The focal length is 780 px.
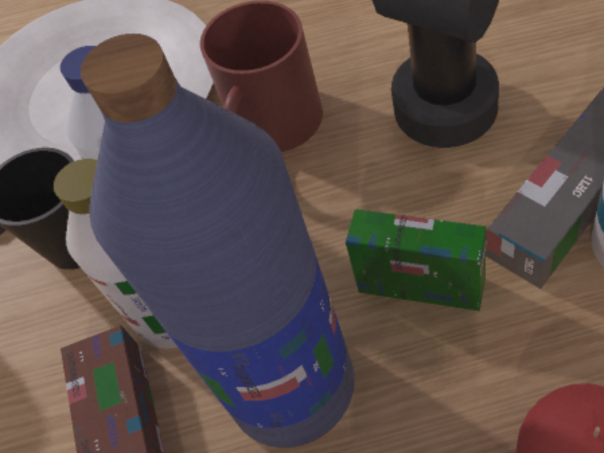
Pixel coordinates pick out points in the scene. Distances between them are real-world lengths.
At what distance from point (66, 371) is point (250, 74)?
0.241 m

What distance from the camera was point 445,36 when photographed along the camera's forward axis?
55.1cm

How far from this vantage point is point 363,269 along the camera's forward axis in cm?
54.1

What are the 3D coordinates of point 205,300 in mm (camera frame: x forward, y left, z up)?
(352, 42, -32)

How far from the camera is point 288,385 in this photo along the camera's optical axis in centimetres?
44.4

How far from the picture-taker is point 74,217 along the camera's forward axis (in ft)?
1.555

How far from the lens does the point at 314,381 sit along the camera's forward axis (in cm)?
45.9

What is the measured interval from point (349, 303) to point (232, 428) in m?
0.117

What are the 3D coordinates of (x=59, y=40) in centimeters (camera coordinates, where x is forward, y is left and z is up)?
(77.1, 22.7, 17.6)

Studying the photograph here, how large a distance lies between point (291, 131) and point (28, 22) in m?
0.333

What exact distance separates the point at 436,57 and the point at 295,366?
0.264 m

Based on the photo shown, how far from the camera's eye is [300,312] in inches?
15.81

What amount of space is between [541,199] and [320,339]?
0.677ft

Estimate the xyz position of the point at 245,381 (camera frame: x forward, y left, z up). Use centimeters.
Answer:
(42.8, 2.9, -8.2)

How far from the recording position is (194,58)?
28.40 inches

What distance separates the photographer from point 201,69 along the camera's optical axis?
2.326 ft

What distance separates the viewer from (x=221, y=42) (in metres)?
0.639
